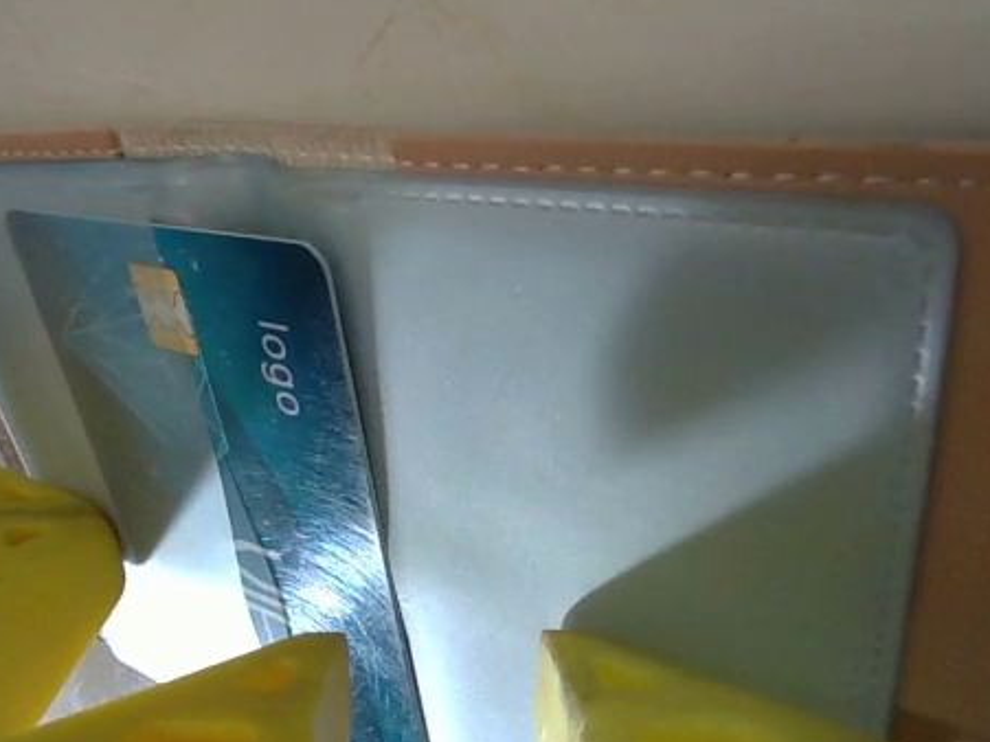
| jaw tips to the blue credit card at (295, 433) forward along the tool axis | 2 centimetres |
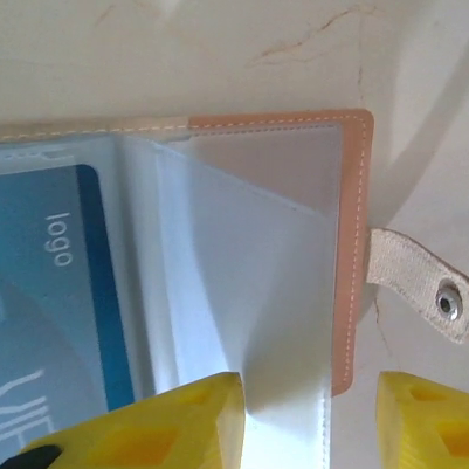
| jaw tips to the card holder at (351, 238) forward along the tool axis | 7 centimetres |
